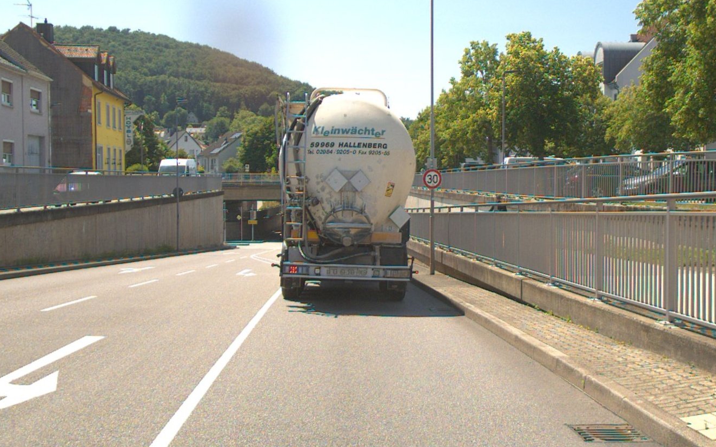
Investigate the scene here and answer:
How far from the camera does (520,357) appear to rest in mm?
9999

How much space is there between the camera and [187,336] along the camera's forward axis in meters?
11.5

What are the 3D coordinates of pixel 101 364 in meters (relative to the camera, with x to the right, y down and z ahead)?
(-2.65, 1.39, 9.18)

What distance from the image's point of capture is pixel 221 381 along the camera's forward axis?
27.1 feet

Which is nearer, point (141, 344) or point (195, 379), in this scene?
point (195, 379)

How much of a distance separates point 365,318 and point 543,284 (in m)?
2.95

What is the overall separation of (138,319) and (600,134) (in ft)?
207

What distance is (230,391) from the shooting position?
25.7ft

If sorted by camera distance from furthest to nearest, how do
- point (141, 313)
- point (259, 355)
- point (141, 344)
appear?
point (141, 313) > point (141, 344) > point (259, 355)

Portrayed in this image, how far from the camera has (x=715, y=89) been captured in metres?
23.9

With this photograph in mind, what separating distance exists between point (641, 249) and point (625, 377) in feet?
8.21

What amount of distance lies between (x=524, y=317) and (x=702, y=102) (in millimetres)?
13988

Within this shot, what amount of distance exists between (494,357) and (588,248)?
2.86 metres

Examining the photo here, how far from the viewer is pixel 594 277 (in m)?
11.6

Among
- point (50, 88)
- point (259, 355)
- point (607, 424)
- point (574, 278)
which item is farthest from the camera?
point (50, 88)

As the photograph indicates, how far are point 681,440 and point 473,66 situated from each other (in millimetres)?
51811

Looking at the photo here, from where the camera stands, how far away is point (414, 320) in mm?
13953

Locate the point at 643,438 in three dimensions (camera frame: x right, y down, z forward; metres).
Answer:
(2.08, 1.49, 6.28)

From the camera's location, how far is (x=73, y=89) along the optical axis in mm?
63975

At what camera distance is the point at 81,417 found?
267 inches

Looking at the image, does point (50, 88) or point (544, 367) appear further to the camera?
point (50, 88)

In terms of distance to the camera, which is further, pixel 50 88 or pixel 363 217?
pixel 50 88

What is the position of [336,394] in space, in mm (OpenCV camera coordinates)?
(-190, 1435, 7699)
